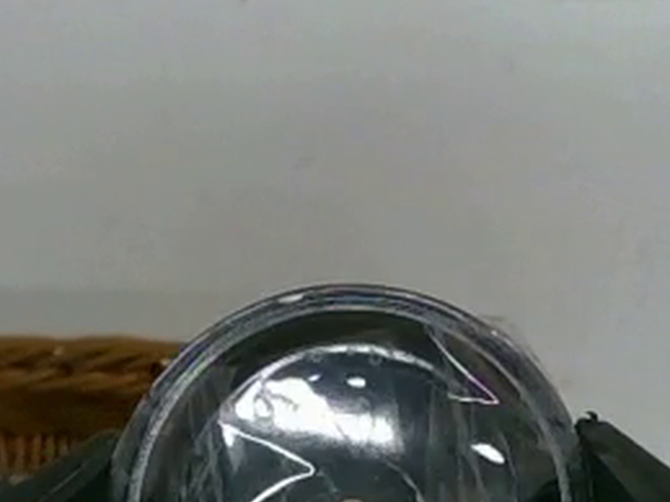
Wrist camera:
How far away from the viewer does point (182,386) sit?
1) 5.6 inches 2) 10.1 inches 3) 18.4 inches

1)

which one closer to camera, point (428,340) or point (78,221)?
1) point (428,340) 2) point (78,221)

1)

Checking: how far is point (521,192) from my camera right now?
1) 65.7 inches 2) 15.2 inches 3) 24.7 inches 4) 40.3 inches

2)

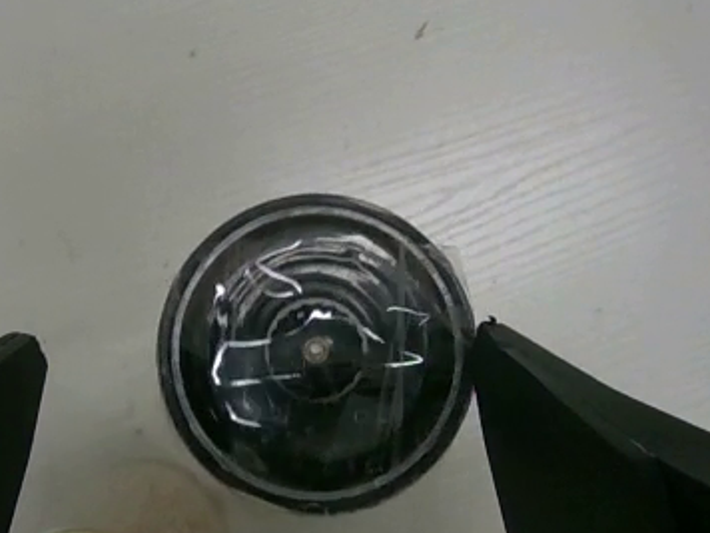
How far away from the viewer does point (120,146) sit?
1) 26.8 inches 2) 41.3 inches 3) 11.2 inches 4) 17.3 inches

3)

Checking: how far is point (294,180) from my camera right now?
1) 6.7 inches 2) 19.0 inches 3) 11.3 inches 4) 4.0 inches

3)

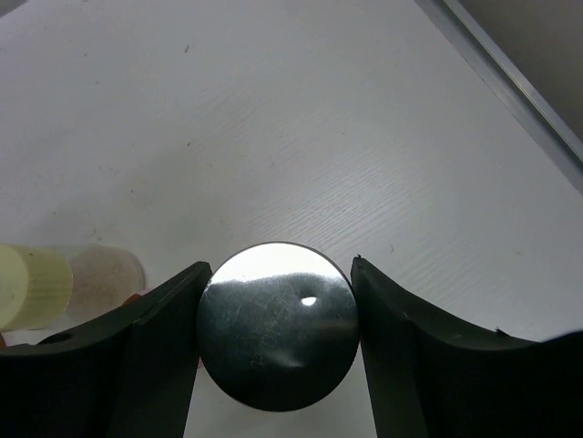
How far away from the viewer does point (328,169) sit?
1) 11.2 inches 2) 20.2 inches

1)

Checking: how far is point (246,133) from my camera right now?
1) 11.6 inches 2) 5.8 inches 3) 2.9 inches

1)

